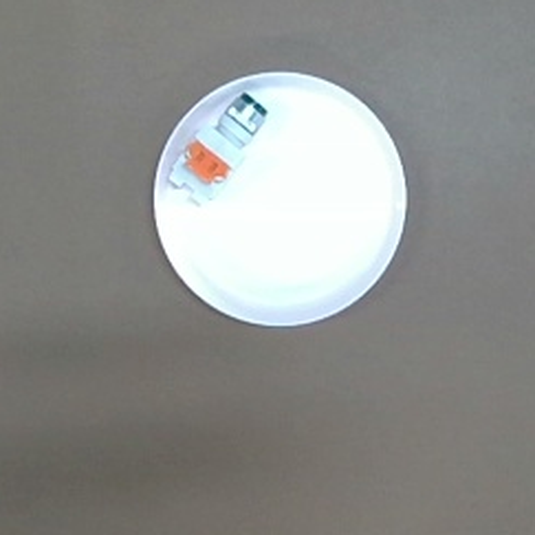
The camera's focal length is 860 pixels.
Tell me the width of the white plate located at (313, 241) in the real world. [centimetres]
The white plate located at (313, 241): about 18.5 centimetres.

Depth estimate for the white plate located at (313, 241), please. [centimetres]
Roughly 64.0 centimetres.

